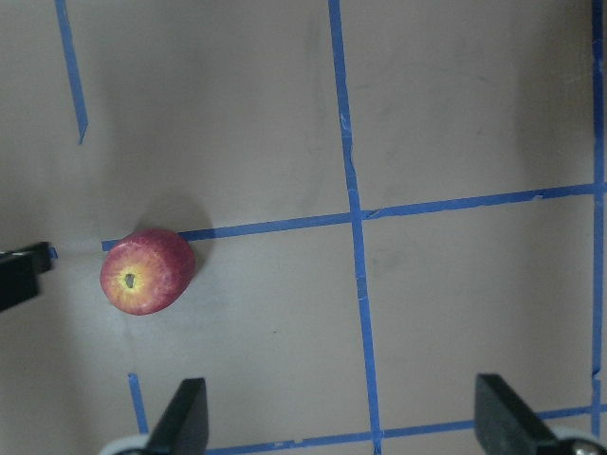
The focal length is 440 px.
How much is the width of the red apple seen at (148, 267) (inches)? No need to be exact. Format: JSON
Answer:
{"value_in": 3}
